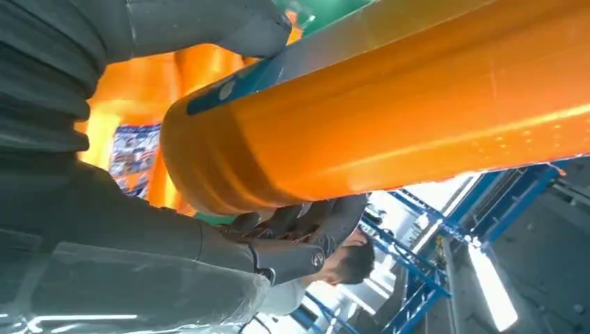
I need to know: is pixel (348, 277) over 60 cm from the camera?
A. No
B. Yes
B
